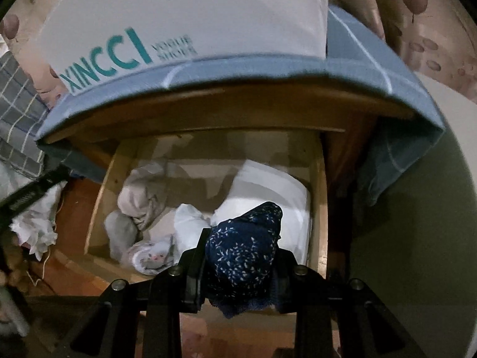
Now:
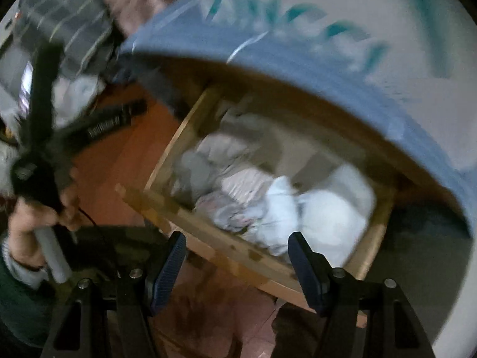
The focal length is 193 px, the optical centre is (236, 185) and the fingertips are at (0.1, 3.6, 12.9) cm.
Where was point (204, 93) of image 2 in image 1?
[113, 157]
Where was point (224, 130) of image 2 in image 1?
[129, 182]
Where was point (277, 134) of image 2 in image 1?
[186, 171]
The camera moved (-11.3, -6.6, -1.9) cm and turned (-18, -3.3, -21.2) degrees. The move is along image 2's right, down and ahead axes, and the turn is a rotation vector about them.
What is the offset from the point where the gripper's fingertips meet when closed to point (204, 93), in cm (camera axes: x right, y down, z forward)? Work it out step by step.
In image 1: (113, 157)
Lens distortion: too large to triangulate
Estimated depth: about 30.0 cm
Right of the camera: about -5.5 cm
Down from the camera: about -15.7 cm
From the fingertips = (right, down, depth) - fingertips = (-5.5, -15.7, 30.0) - (0.1, 3.6, 12.9) = (-5.6, -19.3, 17.1) cm
Between the fingers? no
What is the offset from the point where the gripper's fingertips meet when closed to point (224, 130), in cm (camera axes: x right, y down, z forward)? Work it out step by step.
In image 1: (129, 182)
Lens distortion: too large to triangulate
Estimated depth: about 28.2 cm
Right of the camera: about -1.7 cm
Down from the camera: about -8.3 cm
From the fingertips = (right, down, depth) - fingertips = (-1.7, -8.3, 28.2) - (0.1, 3.6, 12.9) = (-1.8, -11.9, 15.3) cm
Between the fingers? no
